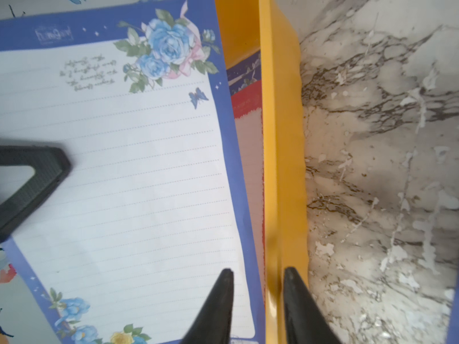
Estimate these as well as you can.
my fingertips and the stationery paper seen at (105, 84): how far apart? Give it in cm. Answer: approximately 12.3 centimeters
